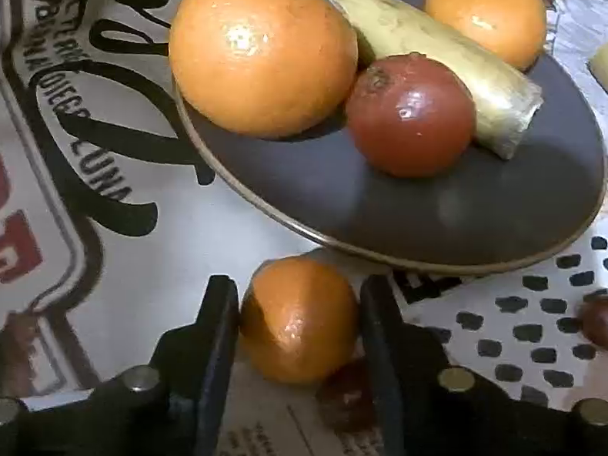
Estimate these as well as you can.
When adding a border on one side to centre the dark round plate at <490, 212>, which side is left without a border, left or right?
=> Left.
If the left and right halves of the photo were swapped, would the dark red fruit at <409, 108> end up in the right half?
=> No.
